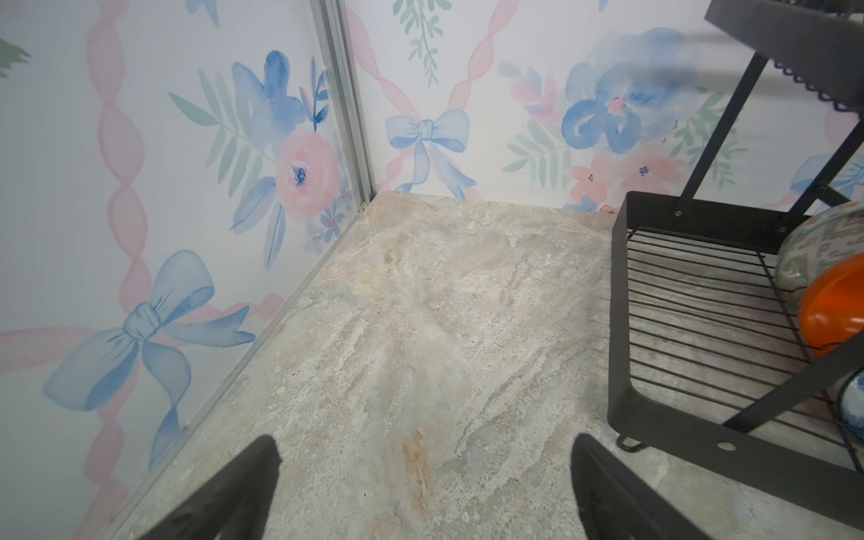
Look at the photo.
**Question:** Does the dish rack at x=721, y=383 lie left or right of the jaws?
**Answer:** The dish rack at x=721, y=383 lies to the gripper's right.

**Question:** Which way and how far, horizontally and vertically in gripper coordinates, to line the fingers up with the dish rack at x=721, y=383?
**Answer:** In the tool frame, pointing the fingers straight at the dish rack at x=721, y=383 calls for a shift of 26.9 centimeters right and 11.3 centimeters down.

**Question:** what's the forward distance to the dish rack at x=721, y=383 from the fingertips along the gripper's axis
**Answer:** The forward offset of the dish rack at x=721, y=383 from the gripper's fingertips along the gripper's axis is 13.9 centimeters.

